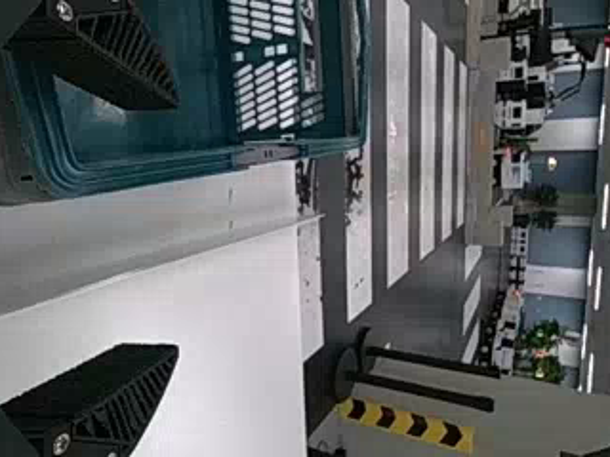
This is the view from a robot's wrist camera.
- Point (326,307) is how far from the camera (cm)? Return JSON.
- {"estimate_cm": 235.6}
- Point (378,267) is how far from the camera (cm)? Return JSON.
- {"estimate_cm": 303.3}
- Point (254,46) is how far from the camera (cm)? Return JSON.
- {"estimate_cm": 41.9}
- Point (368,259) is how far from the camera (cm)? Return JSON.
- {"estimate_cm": 287.3}
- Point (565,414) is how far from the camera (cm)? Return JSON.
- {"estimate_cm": 237.1}
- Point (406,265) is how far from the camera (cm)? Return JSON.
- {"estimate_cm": 367.3}
